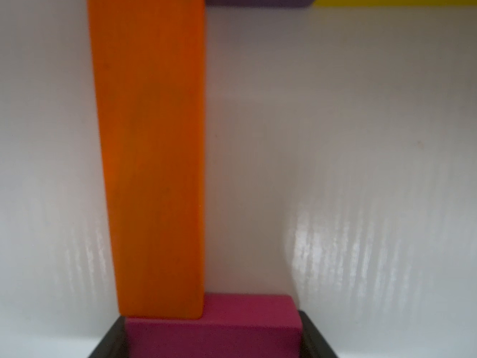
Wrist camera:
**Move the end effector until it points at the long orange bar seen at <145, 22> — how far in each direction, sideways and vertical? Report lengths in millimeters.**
left: 17; up: 96

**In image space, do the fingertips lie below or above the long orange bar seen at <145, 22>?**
below

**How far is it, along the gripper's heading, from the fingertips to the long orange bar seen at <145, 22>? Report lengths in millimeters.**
9

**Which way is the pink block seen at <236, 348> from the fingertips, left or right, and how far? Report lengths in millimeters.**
right: 9

